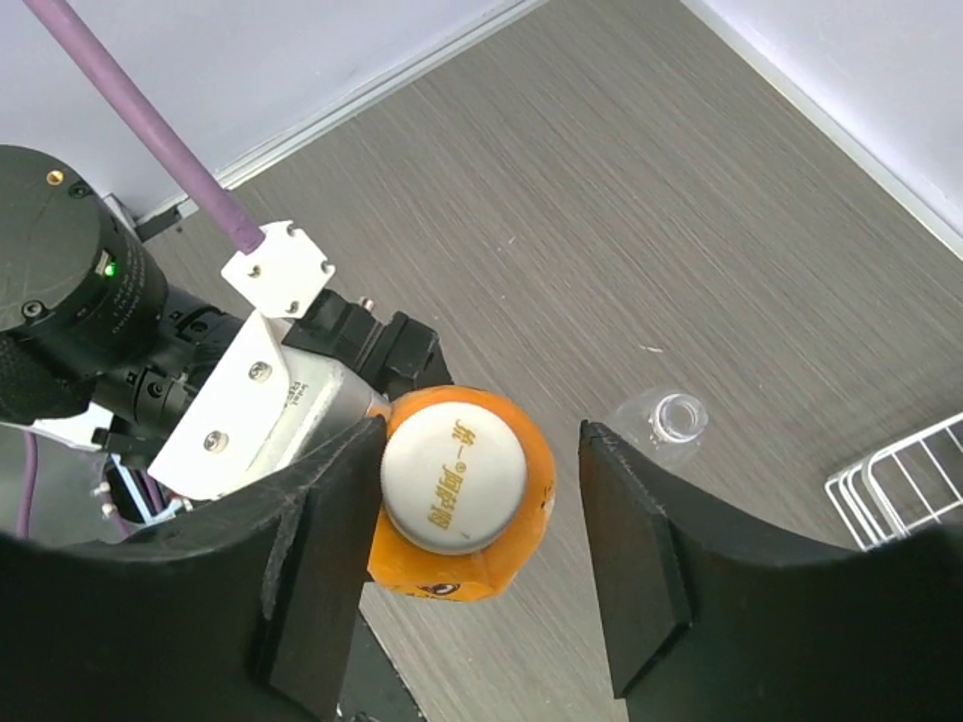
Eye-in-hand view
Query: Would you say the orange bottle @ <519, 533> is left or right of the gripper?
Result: Right.
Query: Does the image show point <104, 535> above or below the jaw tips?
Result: Below.
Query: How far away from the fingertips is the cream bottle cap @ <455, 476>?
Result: 1.6 centimeters.
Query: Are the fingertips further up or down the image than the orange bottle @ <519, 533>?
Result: Up.
